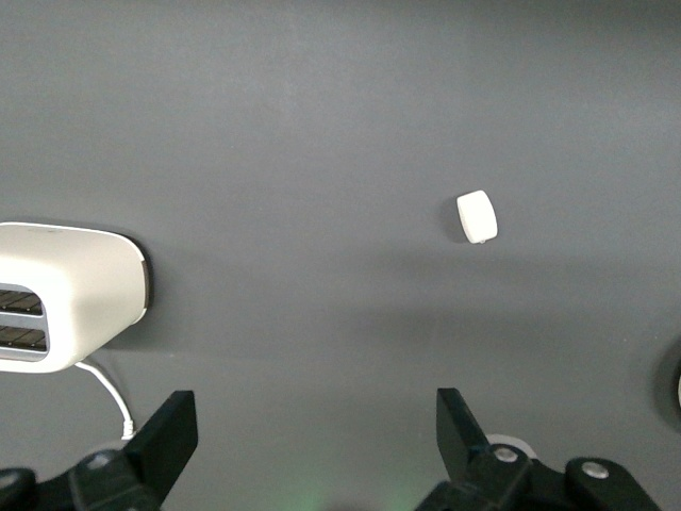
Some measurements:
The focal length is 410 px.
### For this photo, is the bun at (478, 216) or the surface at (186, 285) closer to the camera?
bun at (478, 216)

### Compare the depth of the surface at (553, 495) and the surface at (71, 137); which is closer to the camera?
surface at (553, 495)

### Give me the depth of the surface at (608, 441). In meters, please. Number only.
0.603

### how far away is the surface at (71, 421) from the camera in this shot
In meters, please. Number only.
0.648

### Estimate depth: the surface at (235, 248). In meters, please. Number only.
0.559

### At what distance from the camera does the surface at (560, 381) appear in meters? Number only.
0.582

